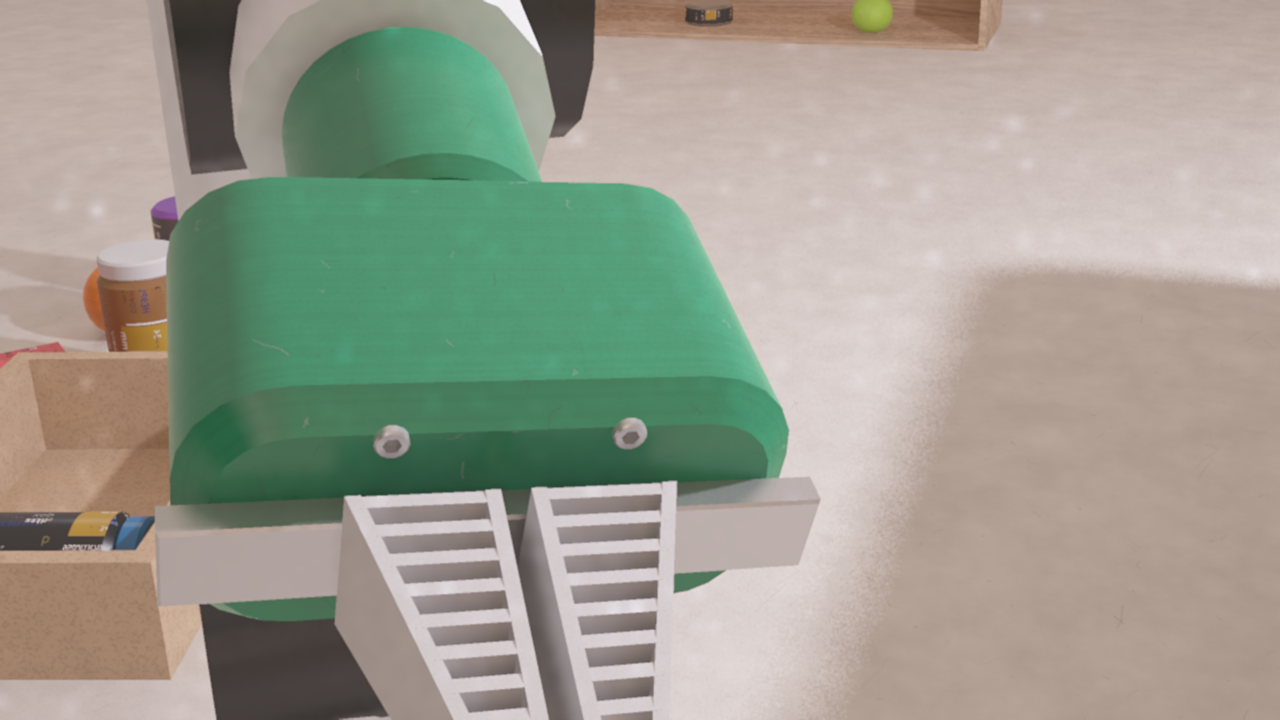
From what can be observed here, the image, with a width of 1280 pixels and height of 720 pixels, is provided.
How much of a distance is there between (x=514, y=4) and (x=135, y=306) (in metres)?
0.914

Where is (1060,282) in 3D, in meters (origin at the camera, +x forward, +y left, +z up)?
(1.391, -0.392, 0.072)

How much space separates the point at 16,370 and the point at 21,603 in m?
0.291

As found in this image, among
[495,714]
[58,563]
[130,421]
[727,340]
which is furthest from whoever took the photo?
[130,421]

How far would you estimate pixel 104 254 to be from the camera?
45.83 inches

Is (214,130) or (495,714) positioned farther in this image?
(214,130)

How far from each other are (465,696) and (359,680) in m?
0.413

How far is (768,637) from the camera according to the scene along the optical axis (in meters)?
0.853

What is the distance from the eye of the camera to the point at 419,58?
0.279 metres

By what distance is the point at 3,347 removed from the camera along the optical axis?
129.7 cm

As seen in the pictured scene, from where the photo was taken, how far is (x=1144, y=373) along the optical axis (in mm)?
1190

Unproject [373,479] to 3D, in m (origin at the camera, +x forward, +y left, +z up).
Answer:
(0.208, 0.037, -0.017)

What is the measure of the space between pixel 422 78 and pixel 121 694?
2.098 feet

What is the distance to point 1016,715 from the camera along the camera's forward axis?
2.561ft

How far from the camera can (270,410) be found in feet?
0.654

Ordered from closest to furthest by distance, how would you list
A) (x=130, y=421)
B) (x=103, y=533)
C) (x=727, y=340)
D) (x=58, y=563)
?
(x=727, y=340) < (x=58, y=563) < (x=103, y=533) < (x=130, y=421)

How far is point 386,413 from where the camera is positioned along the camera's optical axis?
20.4cm

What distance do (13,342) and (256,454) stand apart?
1215 millimetres

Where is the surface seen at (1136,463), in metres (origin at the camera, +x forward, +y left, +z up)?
(1.045, -0.348, -0.073)

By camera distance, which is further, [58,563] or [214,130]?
[58,563]

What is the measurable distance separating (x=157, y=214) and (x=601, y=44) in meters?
1.393

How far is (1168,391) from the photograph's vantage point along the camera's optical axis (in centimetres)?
115.7

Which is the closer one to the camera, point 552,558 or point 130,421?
point 552,558
